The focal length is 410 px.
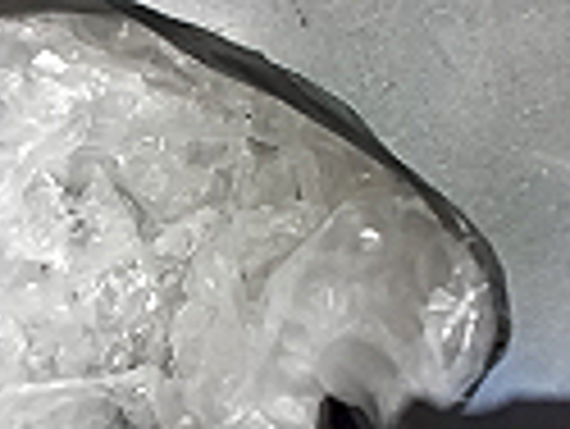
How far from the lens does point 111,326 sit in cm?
19.3

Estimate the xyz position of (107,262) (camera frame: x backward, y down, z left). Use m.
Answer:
(-0.195, 0.023, 0.084)

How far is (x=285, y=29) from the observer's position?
50.0 cm

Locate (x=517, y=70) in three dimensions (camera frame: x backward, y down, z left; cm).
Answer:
(-68.1, -23.6, -38.2)

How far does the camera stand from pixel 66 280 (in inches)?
7.42

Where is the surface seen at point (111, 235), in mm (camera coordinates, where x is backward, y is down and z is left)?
(-195, 10, 82)

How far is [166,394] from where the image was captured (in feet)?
0.597

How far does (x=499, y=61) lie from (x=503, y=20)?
0.203 feet

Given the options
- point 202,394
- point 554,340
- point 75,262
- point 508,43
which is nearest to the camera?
point 202,394

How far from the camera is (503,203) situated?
71.4 cm

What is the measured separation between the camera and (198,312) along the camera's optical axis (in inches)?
7.40

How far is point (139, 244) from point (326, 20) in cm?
43.1

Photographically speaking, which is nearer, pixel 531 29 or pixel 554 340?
pixel 531 29

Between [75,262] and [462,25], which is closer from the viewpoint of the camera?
[75,262]

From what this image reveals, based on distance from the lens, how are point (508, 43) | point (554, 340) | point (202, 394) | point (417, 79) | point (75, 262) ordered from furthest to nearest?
point (554, 340), point (508, 43), point (417, 79), point (75, 262), point (202, 394)

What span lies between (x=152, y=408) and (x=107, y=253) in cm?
7.3

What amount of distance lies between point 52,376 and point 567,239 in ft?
2.967

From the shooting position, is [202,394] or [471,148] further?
[471,148]

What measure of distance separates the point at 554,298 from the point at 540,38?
486 mm

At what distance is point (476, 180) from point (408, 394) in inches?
24.28

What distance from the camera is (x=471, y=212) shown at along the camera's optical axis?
67.9 centimetres

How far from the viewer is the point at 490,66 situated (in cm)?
65.4

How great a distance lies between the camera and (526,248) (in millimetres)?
758
